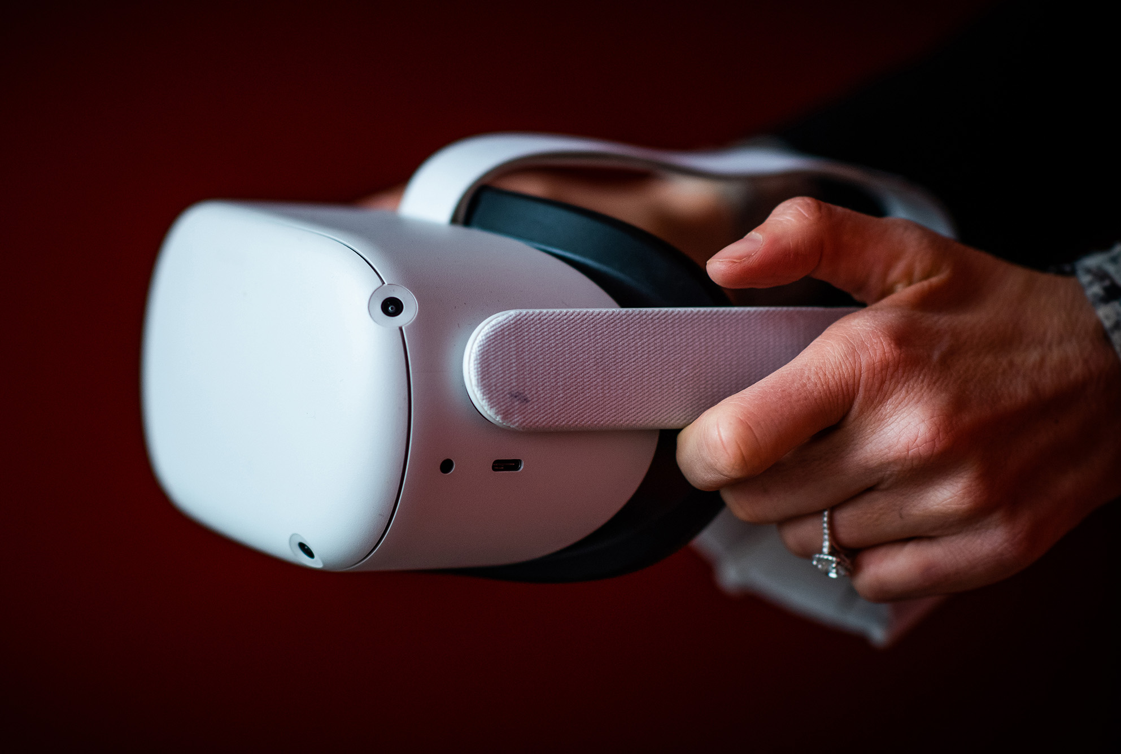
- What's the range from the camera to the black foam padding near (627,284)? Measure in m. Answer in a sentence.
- The camera is separated from the black foam padding near (627,284) by 0.256 metres.
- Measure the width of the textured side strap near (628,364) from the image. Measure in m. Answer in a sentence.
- The true width of the textured side strap near (628,364) is 0.029 metres.
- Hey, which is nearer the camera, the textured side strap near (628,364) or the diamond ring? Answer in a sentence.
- In the comparison between the textured side strap near (628,364) and the diamond ring, the closer to the camera is the textured side strap.
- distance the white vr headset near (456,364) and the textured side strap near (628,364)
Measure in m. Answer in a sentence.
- As the crow flies, the white vr headset near (456,364) to the textured side strap near (628,364) is 0.043 metres.
